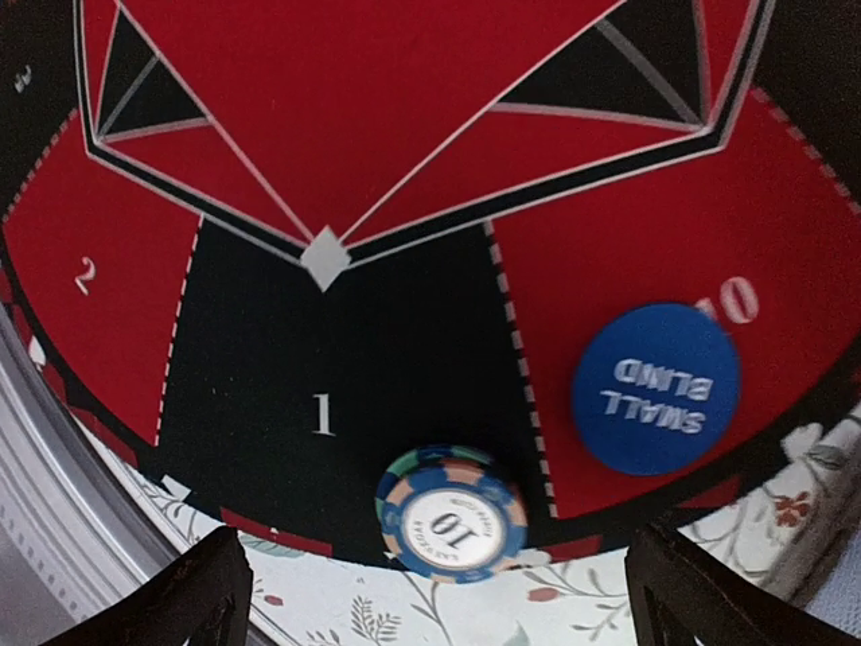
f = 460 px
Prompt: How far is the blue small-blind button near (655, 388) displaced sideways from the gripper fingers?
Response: Estimate: 58 millimetres right.

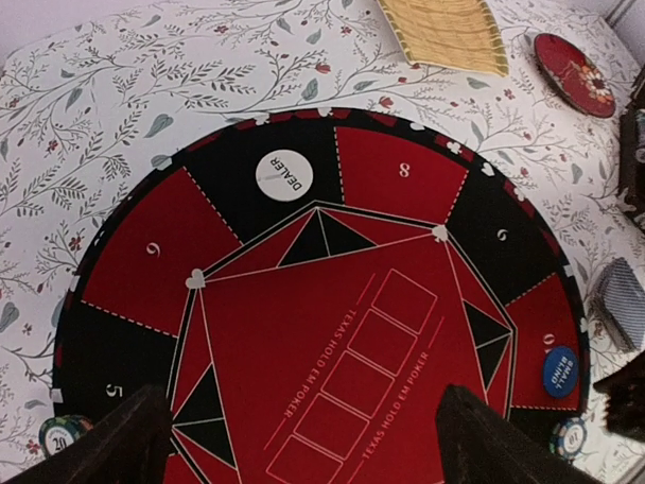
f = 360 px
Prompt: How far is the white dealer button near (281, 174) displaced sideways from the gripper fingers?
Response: Estimate: 19 millimetres left.

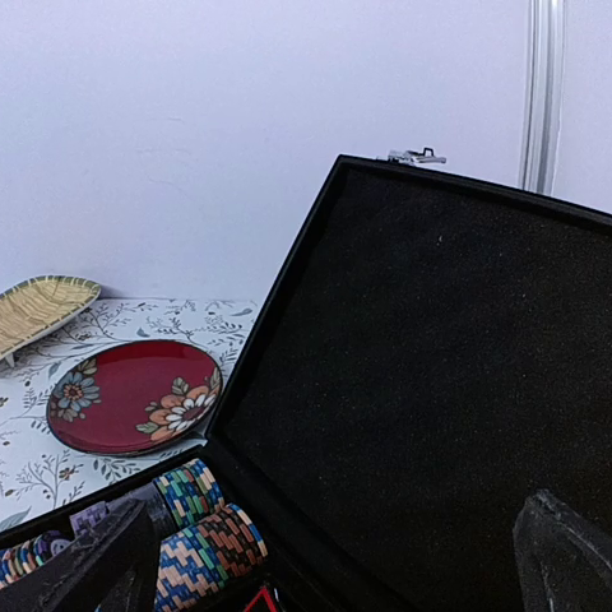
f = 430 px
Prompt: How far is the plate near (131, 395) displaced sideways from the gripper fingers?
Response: Estimate: 175 millimetres left.

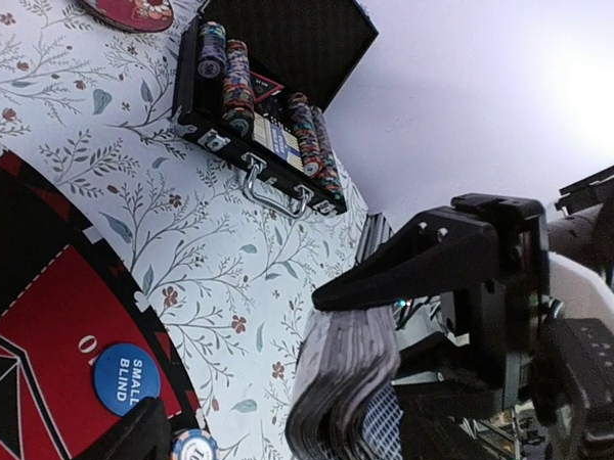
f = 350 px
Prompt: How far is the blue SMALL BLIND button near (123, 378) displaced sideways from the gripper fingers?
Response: Estimate: 102 millimetres left.

